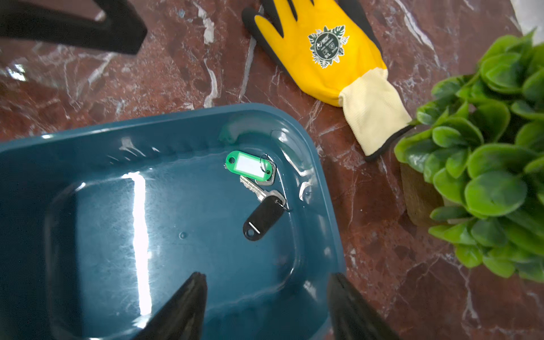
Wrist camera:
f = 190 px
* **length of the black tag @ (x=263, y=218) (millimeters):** 48
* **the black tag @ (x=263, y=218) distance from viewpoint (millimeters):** 192
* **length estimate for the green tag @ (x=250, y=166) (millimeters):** 48
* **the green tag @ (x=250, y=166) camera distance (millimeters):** 196
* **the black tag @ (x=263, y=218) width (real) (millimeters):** 23
